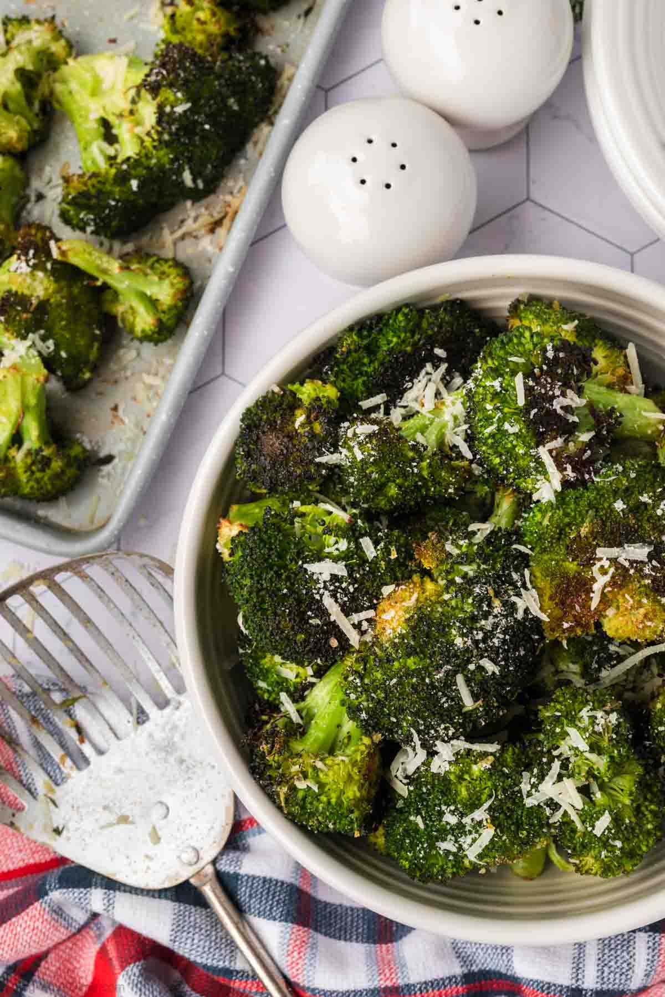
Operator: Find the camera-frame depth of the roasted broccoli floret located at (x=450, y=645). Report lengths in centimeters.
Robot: 38.8
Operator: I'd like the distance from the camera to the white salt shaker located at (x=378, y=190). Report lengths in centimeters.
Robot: 41.4
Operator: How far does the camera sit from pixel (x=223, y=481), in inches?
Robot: 16.6
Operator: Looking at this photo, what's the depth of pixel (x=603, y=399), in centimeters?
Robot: 39.4
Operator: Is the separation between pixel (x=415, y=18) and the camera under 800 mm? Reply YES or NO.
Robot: YES
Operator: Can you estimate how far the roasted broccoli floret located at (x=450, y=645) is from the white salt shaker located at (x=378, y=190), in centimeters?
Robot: 12.9
